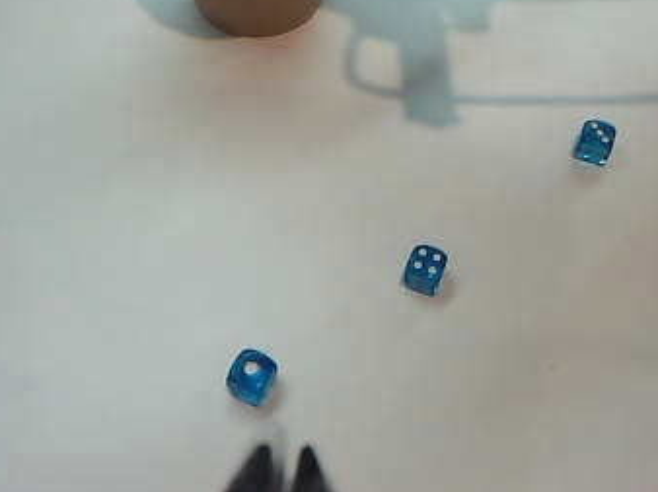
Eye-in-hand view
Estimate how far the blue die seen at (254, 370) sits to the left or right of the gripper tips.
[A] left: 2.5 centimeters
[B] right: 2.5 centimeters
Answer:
[A]
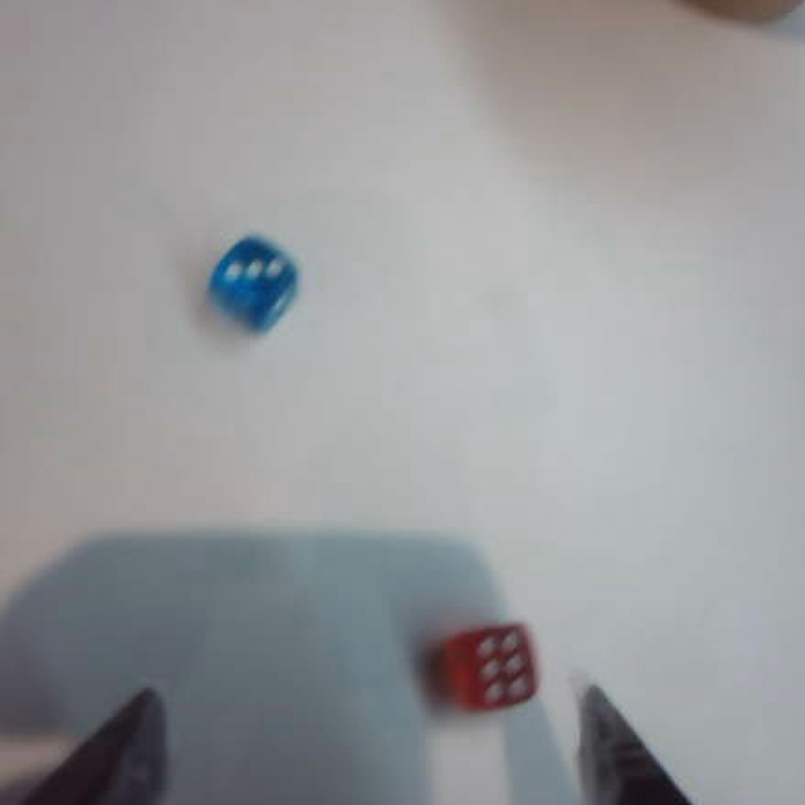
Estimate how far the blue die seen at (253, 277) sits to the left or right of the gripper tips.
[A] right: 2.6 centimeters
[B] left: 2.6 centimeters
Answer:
[B]
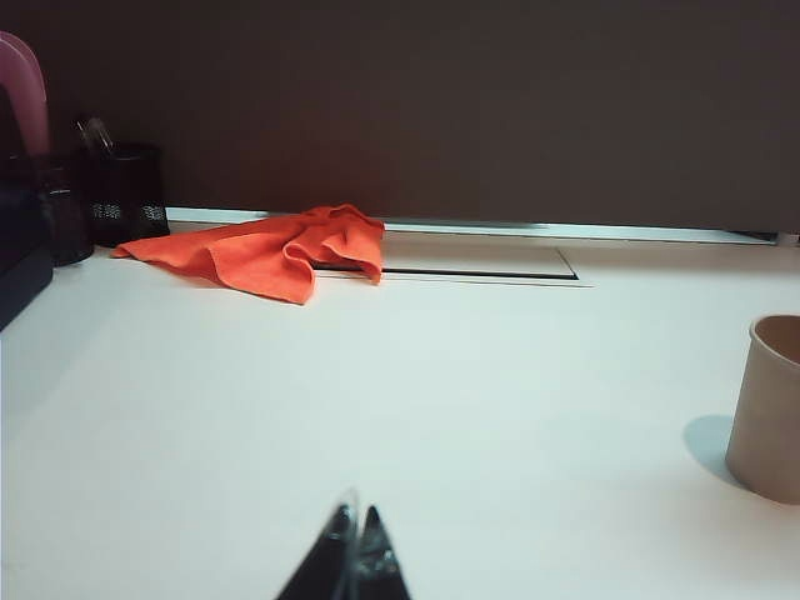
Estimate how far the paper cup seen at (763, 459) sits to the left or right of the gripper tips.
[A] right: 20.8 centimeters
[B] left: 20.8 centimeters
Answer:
[A]
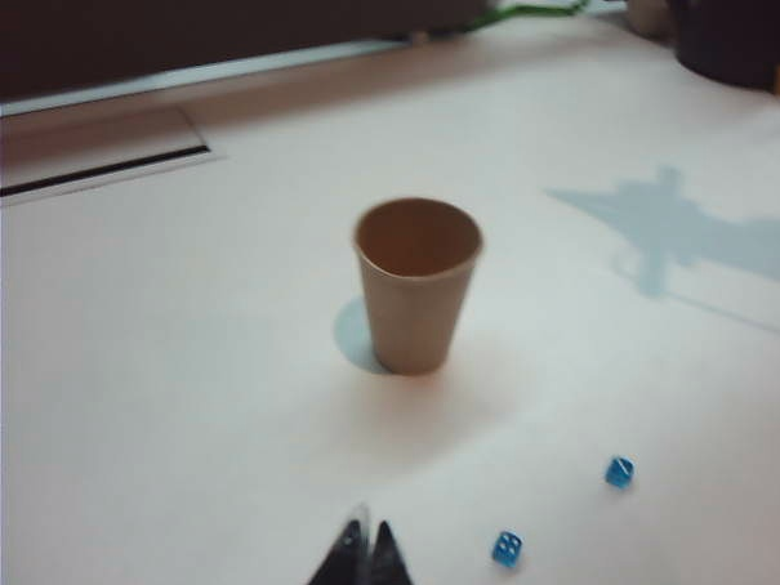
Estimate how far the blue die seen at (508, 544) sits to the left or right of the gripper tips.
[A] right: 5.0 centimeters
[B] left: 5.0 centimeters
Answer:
[A]
